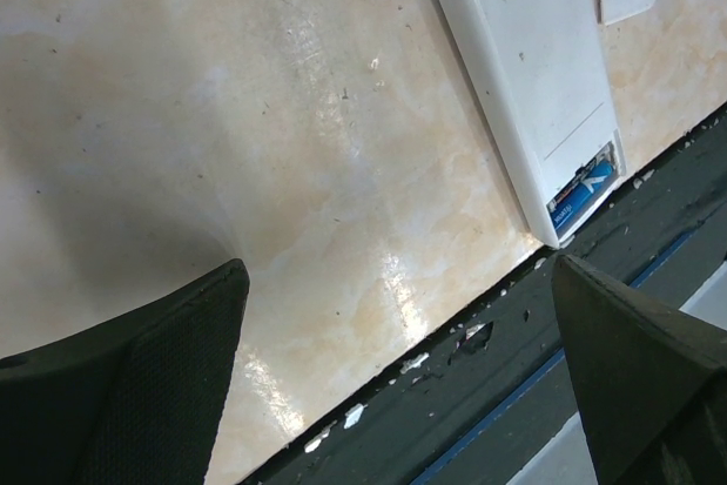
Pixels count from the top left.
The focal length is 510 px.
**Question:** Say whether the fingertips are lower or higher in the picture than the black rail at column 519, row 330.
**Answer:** Higher

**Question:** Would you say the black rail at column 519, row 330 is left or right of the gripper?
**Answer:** Right

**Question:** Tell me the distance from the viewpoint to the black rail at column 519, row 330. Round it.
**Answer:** About 0.24 m

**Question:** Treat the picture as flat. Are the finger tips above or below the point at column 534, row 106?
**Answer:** Below

